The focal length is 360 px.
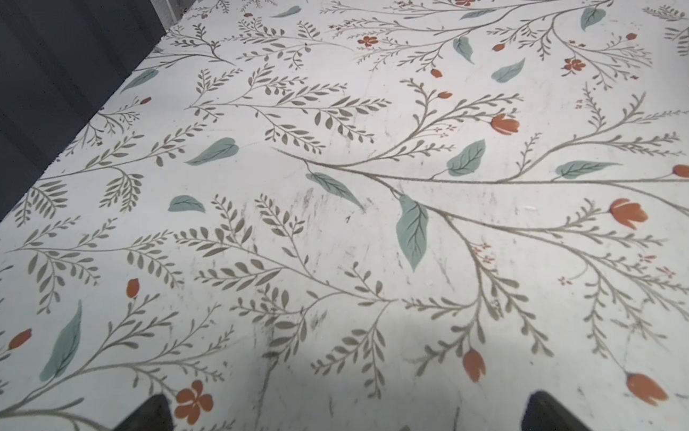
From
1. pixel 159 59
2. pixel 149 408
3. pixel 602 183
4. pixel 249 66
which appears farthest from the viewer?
pixel 159 59

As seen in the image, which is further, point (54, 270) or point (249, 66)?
point (249, 66)

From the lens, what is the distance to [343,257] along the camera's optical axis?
0.168 meters

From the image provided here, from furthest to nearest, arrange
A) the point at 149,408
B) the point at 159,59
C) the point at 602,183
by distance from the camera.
the point at 159,59
the point at 602,183
the point at 149,408

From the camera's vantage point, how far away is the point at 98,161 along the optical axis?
229mm

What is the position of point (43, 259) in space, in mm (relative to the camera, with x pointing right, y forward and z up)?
(-157, 189, -21)

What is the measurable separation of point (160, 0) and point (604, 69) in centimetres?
41.4

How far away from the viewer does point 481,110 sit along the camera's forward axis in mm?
215

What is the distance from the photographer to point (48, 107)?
0.937ft

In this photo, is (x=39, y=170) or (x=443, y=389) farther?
(x=39, y=170)

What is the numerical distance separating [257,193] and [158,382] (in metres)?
0.094

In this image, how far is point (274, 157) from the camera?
21.3 centimetres

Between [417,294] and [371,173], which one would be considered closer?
[417,294]

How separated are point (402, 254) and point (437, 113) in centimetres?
9.7

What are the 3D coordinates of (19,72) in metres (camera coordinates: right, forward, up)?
(-0.238, 0.264, 0.098)

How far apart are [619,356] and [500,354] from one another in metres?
0.042

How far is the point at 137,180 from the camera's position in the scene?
0.704 ft

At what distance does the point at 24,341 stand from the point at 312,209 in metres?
0.140

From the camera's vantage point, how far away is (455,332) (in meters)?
0.142

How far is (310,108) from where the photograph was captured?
0.235 m

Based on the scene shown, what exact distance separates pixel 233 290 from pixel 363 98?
0.463ft

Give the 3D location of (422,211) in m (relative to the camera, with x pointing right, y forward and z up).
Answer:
(0.039, 0.178, 0.002)

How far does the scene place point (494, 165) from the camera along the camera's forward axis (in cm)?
19.0
